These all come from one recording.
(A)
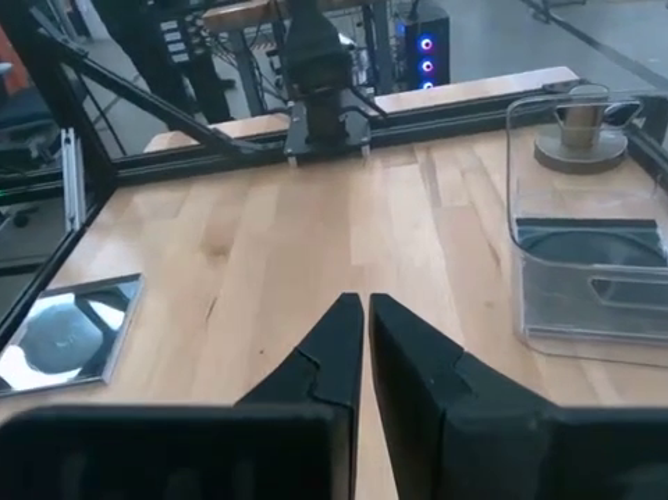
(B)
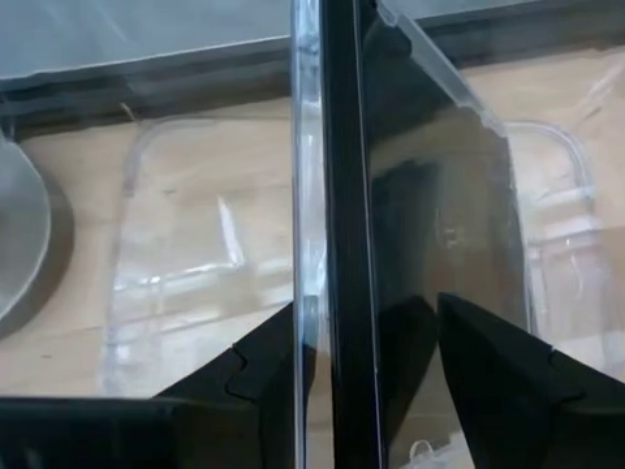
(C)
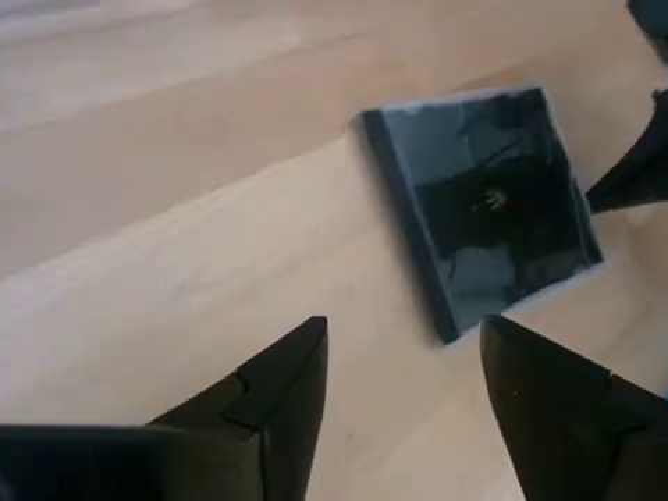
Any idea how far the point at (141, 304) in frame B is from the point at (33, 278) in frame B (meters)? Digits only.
0.04
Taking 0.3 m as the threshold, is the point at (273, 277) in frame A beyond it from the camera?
yes
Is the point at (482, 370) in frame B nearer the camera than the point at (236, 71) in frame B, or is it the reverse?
point at (482, 370) in frame B
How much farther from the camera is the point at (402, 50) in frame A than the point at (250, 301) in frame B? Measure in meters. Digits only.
2.35
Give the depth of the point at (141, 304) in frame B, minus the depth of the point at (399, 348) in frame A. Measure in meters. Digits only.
0.11
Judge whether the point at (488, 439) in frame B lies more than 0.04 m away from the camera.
yes
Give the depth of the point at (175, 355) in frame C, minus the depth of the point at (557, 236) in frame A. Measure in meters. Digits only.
-0.28
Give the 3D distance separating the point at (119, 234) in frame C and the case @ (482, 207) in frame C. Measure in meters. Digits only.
0.18
